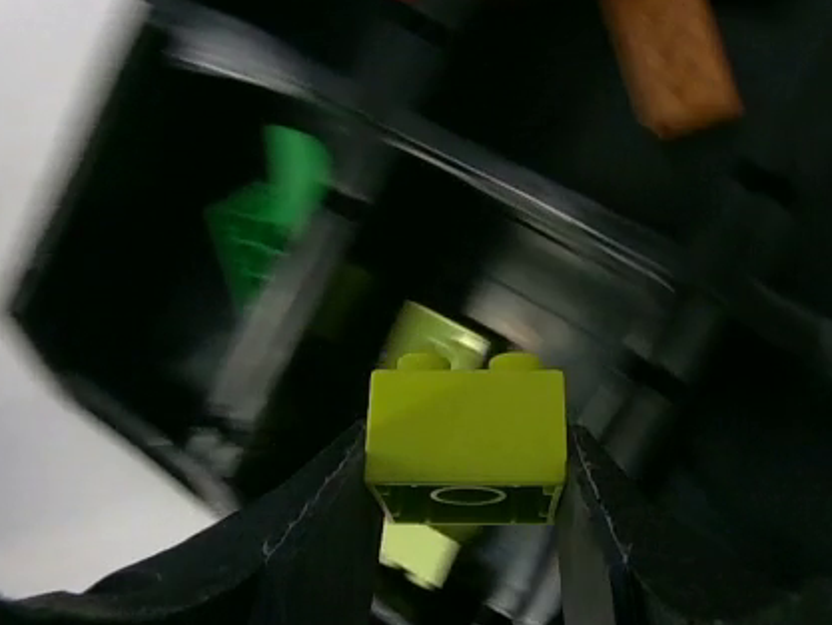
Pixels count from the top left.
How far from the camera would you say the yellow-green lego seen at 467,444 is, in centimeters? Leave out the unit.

12.4

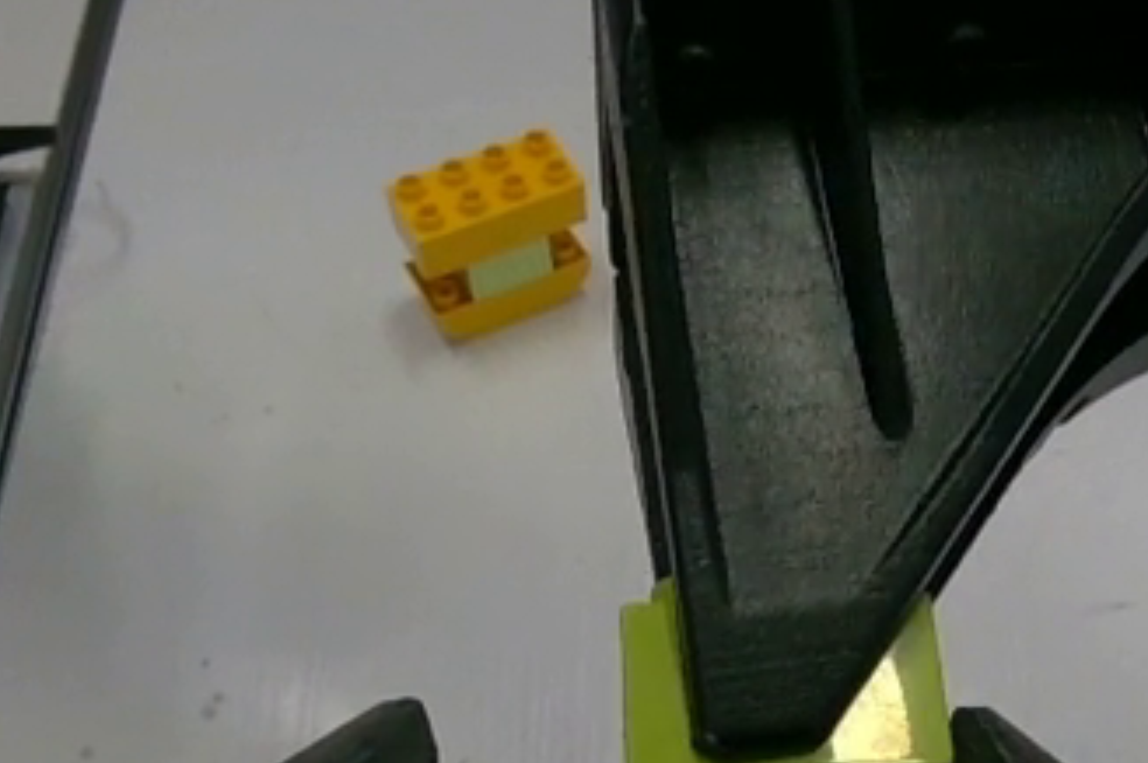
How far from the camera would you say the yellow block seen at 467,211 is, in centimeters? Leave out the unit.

47.2

